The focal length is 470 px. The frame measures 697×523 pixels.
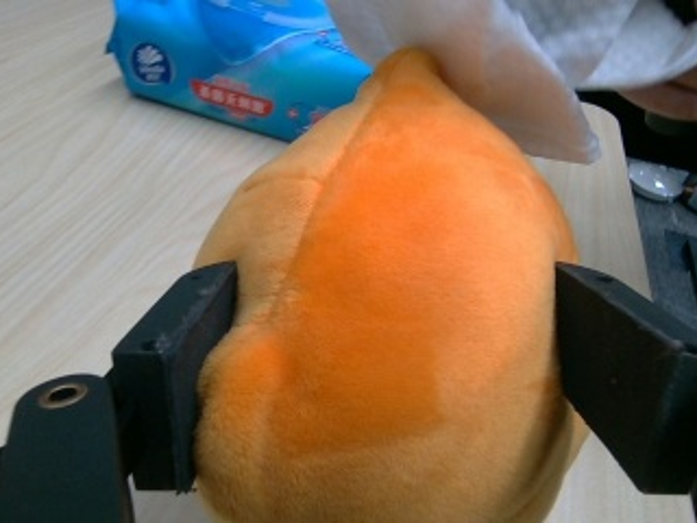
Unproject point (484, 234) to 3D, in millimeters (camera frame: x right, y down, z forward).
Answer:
(22, -4, 78)

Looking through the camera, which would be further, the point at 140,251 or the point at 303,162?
the point at 140,251

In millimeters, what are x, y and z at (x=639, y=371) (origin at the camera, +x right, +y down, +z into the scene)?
(43, 16, 69)

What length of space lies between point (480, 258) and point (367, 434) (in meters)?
0.033

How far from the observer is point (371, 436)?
0.222ft

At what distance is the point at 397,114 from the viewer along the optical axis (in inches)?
3.51

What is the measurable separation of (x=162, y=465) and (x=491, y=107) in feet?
0.362

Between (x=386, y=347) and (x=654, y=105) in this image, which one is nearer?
(x=386, y=347)

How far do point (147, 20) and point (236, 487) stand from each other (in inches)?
12.64

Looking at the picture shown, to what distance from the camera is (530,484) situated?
0.077 m

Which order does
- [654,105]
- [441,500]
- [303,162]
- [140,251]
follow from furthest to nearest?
[140,251], [654,105], [303,162], [441,500]

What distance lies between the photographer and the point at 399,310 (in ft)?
0.240

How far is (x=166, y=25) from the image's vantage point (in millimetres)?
302

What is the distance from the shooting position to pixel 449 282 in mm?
74

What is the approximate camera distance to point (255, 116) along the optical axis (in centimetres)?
31.6

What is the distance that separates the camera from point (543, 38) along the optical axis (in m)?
0.107

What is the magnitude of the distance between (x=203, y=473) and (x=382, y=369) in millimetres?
32
